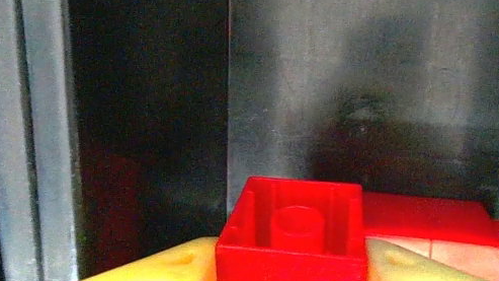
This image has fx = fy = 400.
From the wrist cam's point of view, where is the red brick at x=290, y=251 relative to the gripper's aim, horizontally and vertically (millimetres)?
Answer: Left: 0 millimeters, up: 13 millimeters
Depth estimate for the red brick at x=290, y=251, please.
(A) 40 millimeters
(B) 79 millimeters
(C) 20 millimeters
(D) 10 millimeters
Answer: (B) 79 millimeters
